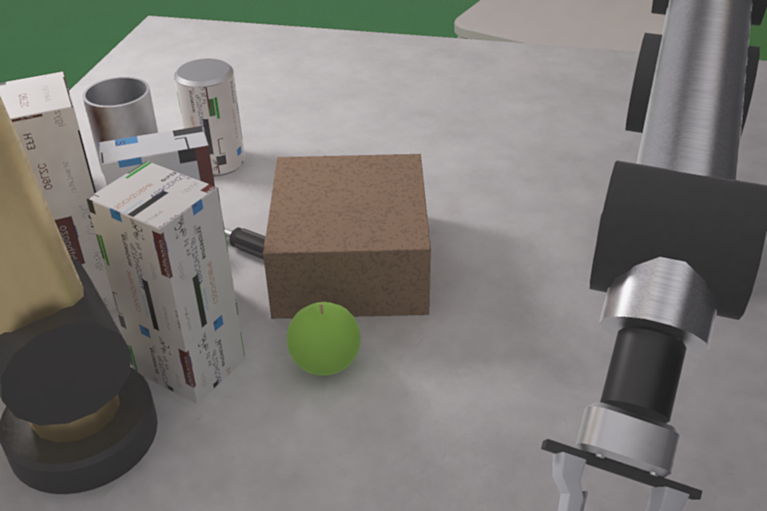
[request] From where this photo was taken, how far away is the box near (348, 235)?
(1) 42 centimetres
(2) 272 centimetres
(3) 146 centimetres
(4) 79 centimetres
[reply] (4) 79 centimetres
[request] From where this photo was taken, how far away is the can near (212, 109)?
(1) 289 centimetres
(2) 500 centimetres
(3) 166 centimetres
(4) 96 centimetres
[reply] (4) 96 centimetres
[request] From where this photo was taken, how far away is the spot at (354, 306)?
(1) 147 centimetres
(2) 81 centimetres
[reply] (2) 81 centimetres
[request] From where this photo was taken, how far away is the spot at (409, 145)?
(1) 34 centimetres
(2) 73 centimetres
(3) 106 centimetres
(4) 50 centimetres
[reply] (3) 106 centimetres
